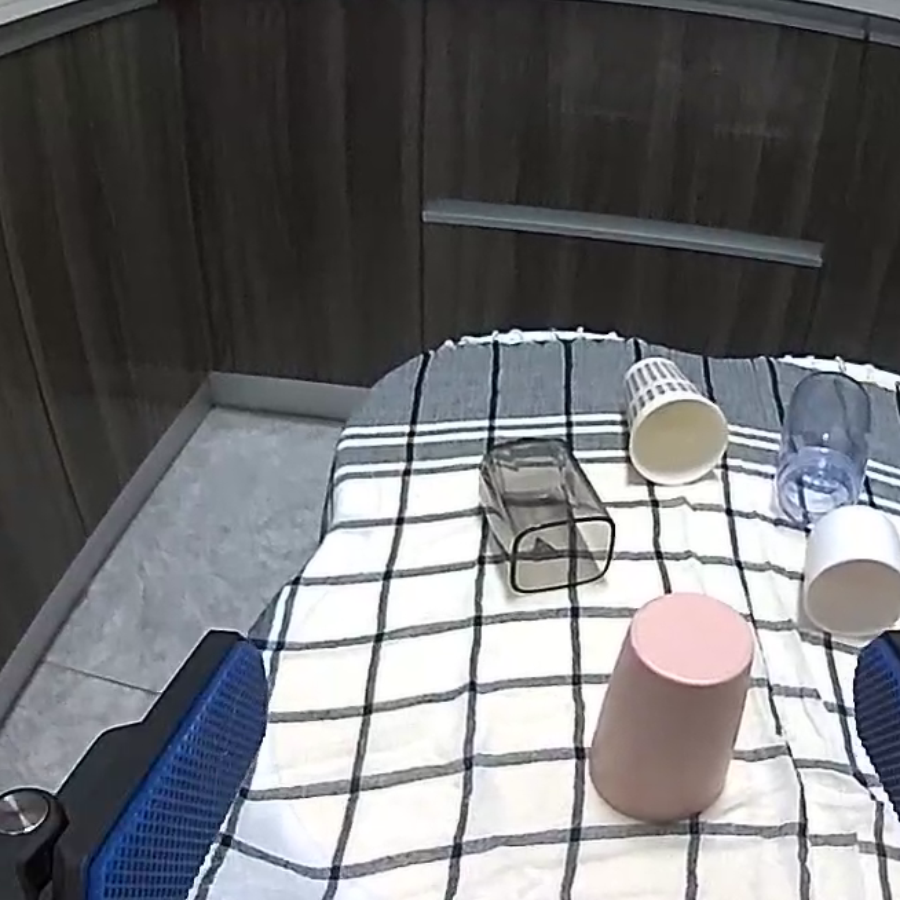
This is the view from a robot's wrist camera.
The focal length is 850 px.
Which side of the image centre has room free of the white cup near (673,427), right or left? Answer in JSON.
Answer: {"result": "left"}
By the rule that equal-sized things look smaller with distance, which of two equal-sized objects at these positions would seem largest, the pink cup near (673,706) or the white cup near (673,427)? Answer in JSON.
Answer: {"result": "the pink cup"}
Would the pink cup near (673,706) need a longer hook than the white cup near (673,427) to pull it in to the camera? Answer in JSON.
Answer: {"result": "no"}
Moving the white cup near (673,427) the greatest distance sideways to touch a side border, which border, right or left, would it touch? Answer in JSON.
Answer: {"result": "left"}
